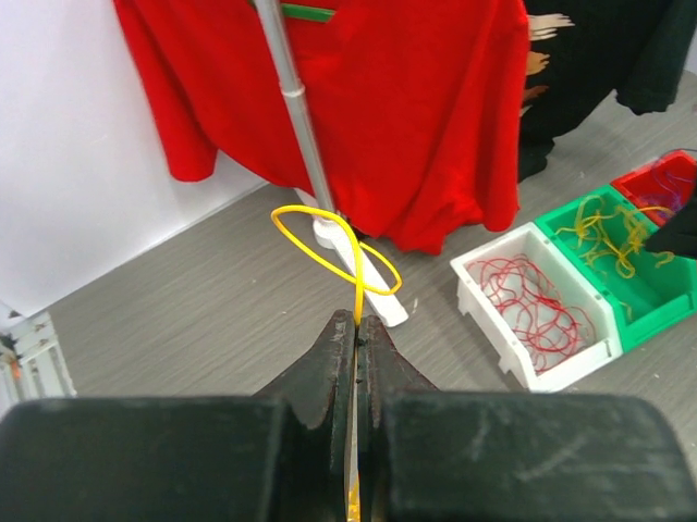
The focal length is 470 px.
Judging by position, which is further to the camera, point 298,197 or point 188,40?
point 298,197

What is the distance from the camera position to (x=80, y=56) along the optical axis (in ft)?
1.729

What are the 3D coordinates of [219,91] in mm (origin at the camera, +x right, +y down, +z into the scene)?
(-153, -202, 564)

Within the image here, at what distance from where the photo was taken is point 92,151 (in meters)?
0.603

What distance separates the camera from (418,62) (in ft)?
1.342

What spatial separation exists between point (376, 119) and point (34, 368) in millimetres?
582

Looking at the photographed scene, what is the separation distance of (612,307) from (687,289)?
0.114m

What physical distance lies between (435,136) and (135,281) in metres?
0.493

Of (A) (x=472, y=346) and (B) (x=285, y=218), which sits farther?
(B) (x=285, y=218)

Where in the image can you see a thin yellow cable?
(357,285)

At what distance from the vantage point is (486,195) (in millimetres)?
513

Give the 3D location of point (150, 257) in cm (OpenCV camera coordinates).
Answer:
(-30.3, -0.6, 73.0)

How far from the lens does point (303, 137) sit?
541 millimetres

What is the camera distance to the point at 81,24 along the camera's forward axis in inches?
20.01

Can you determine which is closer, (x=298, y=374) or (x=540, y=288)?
(x=298, y=374)

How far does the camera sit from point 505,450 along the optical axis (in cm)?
3.2

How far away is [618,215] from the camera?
58.8 centimetres

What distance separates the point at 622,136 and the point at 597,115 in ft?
0.190
